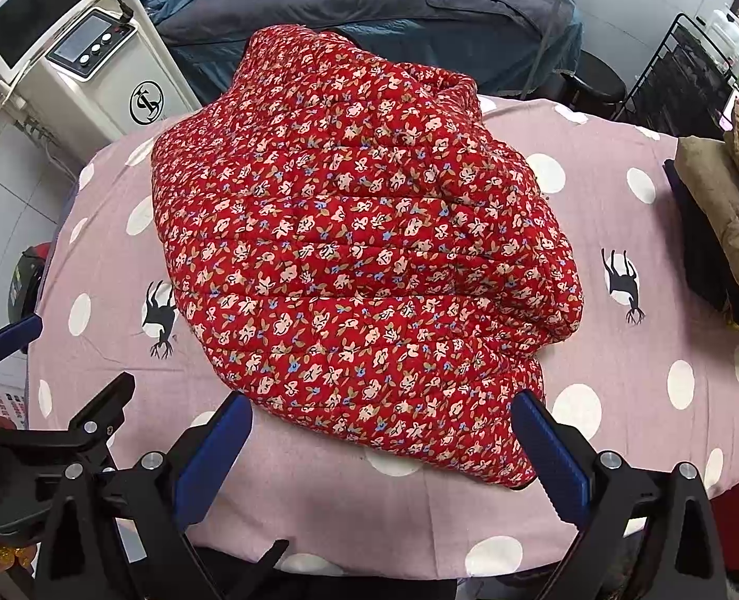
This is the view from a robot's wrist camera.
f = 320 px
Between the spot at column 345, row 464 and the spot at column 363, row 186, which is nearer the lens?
the spot at column 363, row 186

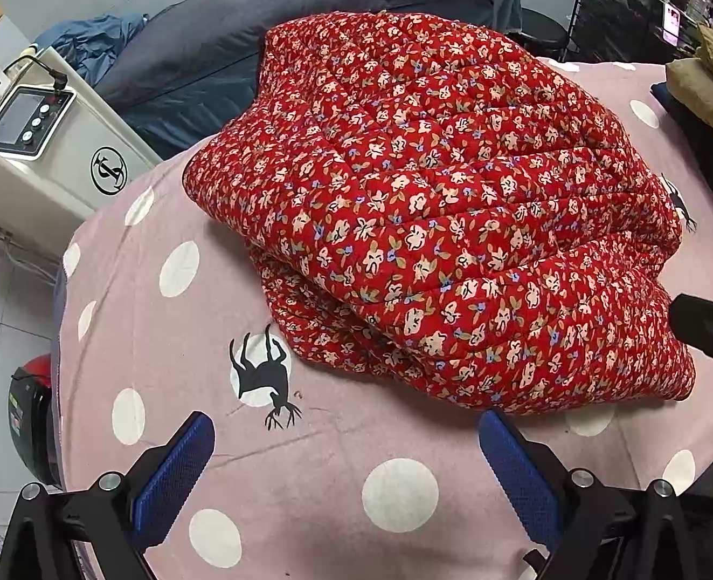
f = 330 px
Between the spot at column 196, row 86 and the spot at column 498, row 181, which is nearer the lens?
the spot at column 498, row 181

